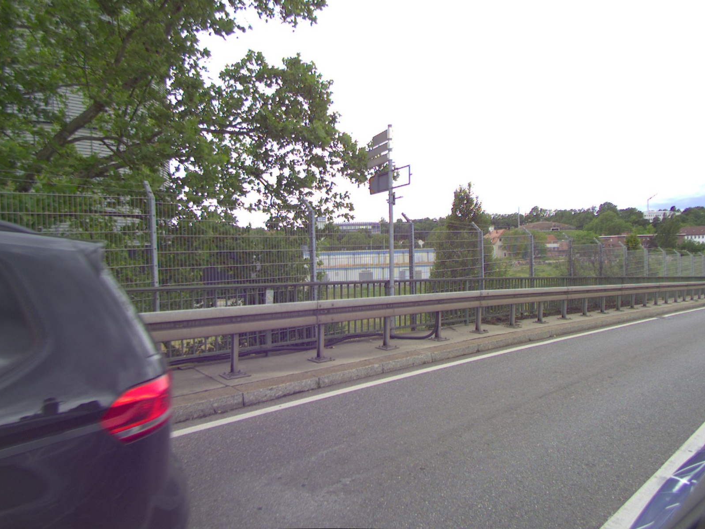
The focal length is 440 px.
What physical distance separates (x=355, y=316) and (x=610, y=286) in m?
10.1

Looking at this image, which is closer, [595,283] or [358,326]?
[358,326]

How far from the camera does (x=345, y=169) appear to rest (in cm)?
1060

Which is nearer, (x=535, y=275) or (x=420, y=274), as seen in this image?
(x=420, y=274)

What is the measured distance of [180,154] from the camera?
787cm

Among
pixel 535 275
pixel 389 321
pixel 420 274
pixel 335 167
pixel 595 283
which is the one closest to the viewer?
pixel 389 321

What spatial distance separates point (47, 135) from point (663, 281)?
19045mm

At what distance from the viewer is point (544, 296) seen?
1024 cm

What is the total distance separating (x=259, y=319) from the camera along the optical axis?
5267 mm

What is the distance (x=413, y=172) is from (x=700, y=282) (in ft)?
64.6

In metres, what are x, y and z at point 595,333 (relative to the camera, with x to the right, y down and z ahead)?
(5.27, 1.43, 9.77)

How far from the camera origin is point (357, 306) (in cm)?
642

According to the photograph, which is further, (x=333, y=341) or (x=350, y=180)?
(x=333, y=341)

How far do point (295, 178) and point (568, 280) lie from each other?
28.5 feet

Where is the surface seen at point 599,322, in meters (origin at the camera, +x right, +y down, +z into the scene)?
(6.10, 1.36, 11.14)

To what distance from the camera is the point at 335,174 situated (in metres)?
12.3

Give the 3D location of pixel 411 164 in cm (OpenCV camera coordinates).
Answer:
(97, -160, 732)

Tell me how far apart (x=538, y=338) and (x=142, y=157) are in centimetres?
804

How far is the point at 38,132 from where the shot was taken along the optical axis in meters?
6.92

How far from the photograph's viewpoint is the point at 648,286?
50.8 feet

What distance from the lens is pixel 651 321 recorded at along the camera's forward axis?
1220 cm

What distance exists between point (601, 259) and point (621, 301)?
6.33 feet

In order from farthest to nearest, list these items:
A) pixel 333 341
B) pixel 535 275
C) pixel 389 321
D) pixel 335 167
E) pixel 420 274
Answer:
pixel 333 341 > pixel 535 275 > pixel 335 167 > pixel 420 274 > pixel 389 321
